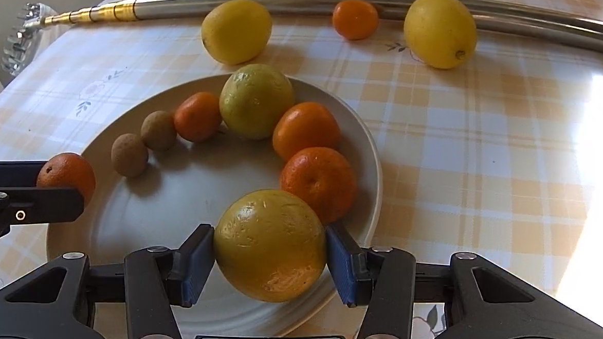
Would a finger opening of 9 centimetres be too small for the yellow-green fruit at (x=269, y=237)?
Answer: no
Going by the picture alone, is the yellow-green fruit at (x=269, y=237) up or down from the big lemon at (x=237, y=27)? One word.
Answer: down
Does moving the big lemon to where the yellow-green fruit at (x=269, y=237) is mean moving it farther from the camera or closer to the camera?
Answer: closer
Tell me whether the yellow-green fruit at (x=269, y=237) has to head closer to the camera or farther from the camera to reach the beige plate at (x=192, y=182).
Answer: farther
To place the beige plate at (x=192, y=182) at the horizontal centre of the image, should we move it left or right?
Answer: right
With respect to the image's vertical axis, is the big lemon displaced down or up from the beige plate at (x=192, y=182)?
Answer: up
